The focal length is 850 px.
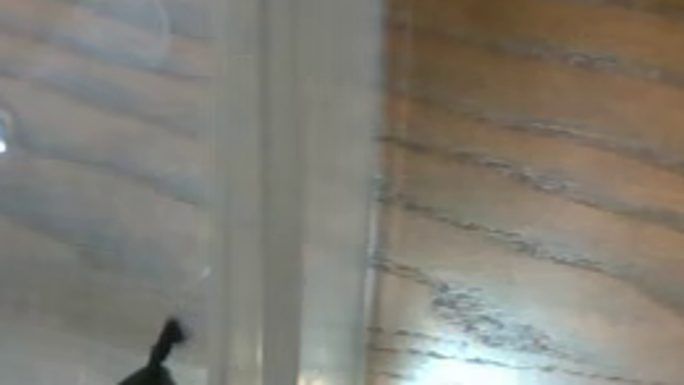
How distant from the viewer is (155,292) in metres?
0.199

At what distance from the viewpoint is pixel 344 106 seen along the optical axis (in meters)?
0.172

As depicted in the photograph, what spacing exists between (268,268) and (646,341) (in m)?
0.080

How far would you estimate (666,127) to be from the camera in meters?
0.160

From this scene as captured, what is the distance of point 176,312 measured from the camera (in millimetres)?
198

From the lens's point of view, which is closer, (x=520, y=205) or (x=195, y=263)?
(x=520, y=205)

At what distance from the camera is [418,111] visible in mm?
172

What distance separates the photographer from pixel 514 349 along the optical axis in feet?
0.591

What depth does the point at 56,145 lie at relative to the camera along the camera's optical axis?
0.195 meters

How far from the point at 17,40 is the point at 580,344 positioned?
13.7cm

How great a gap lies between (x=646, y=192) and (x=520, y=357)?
0.044 meters

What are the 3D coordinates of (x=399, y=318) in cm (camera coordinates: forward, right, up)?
(18.5, 1.3, -2.7)

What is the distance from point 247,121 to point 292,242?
0.088 feet

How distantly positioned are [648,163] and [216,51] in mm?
90

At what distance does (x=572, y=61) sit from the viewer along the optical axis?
0.531 feet

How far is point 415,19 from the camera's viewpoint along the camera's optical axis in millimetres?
168

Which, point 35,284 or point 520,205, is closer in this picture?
point 520,205

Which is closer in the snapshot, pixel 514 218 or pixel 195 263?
pixel 514 218

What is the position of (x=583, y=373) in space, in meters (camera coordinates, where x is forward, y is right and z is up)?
(0.178, 0.051, -0.038)

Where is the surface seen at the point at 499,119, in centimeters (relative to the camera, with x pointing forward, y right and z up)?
(16.8, 3.2, 1.5)
